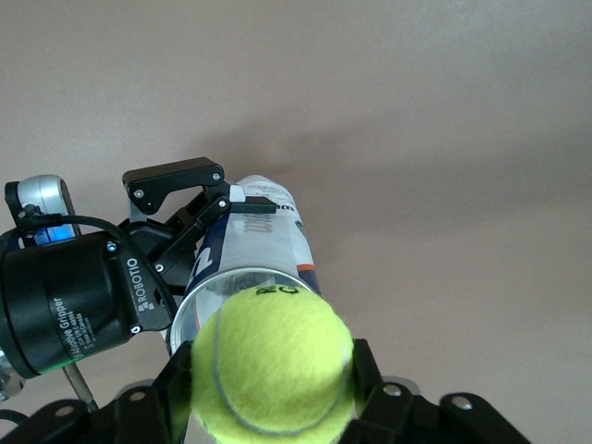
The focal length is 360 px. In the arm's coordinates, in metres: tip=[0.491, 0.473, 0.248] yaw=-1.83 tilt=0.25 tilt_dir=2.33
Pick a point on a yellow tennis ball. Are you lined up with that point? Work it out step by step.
Yellow tennis ball: pixel (273, 361)
Where the gripper would land: (315, 204)
Offset right in the picture ≈ 0.007 m (measured parallel to the ground, though from here the point appears left of the landing spot)
Offset up in the picture ≈ 0.025 m (measured parallel to the ground, though from here the point appears below the landing spot)
Picture right, in the arm's axes = (cos(yaw), sin(yaw)) = (cos(-1.83), sin(-1.83)) = (-0.256, -0.967)
Picture up, in the arm's axes = (-sin(yaw), cos(yaw)) = (0.967, -0.256)
Move = offset right × picture right + offset up × picture up = 0.007 × (-0.256, -0.967) + 0.025 × (0.967, -0.256) = (0.022, -0.013) m
Goal = tip + move = (0.491, 0.473) + (0.022, -0.013) = (0.513, 0.460) m
Length of the move = √(0.022² + (-0.013)²) = 0.026 m
Lined up (within 0.02 m)? 0.026 ≥ 0.02, so no
